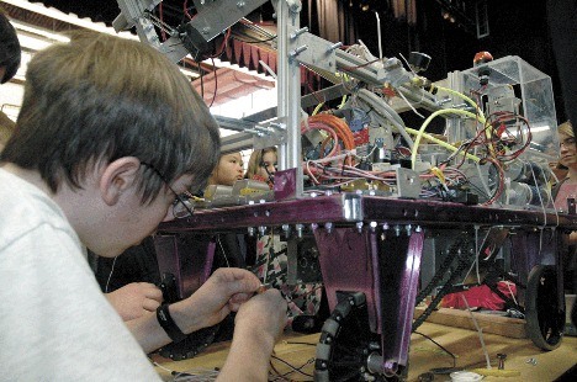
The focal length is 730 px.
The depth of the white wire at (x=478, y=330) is 1566mm.
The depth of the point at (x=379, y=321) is 1171mm.
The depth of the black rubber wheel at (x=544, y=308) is 1628mm.
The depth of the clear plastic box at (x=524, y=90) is 1922mm.
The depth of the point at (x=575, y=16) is 870mm.
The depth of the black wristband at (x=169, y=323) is 1334mm.
